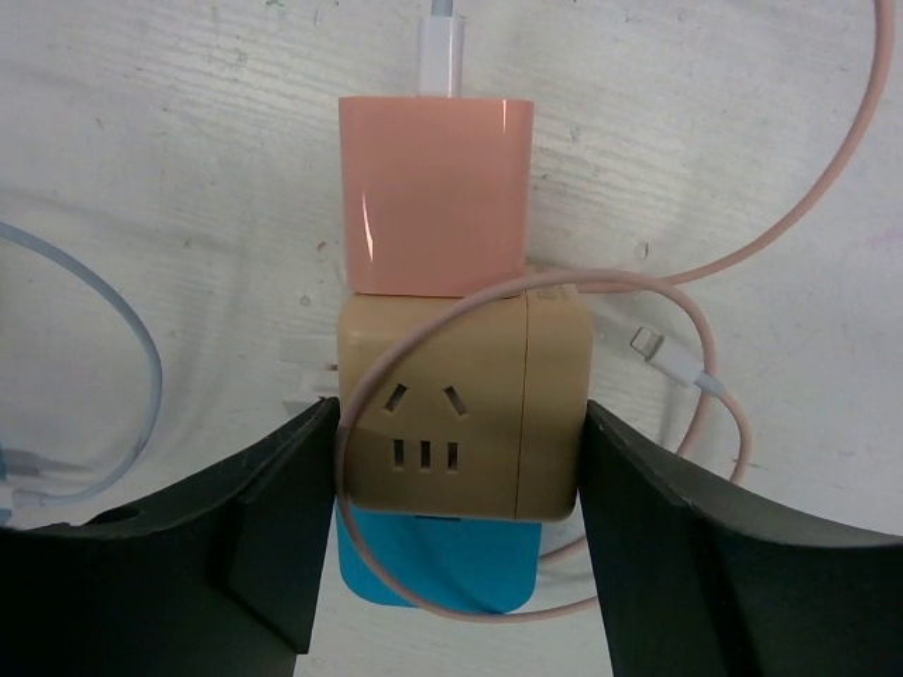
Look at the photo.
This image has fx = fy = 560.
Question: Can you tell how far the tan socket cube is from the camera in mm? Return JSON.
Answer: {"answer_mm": 128}

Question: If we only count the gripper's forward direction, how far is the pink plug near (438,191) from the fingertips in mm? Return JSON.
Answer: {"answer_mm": 19}

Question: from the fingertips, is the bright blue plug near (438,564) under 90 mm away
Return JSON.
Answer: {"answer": true}

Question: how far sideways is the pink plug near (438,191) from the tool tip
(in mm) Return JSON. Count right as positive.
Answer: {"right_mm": -4}

